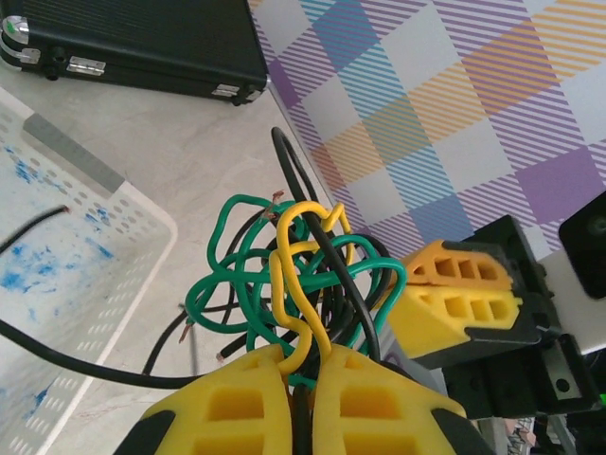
**Question:** Quick sanity check: point (249, 68) more than 1000 mm out from the camera? Write 1 for yes and 0 for no.
**Answer:** 0

**Question:** Give me the depth of point (492, 379). Measure in millimeters. No need to be exact.
**Answer:** 195 mm

**Question:** In three-dimensional space, how far apart are point (70, 295) and point (53, 219) (millimeters)? No need to be exact.
**Answer:** 73 mm

**Question:** depth check: point (381, 379) vs point (539, 269), which is farther
**Answer:** point (539, 269)

**Question:** What is the depth value of point (70, 295) (millimeters)? No need to be exact.
**Answer:** 334 mm

**Question:** Give me the depth of point (548, 49). Measure in millimeters. No need to be exact.
**Answer:** 451 mm

**Question:** Quick one: depth of point (53, 219) (millimeters)? No need to be exact.
**Answer:** 343 mm

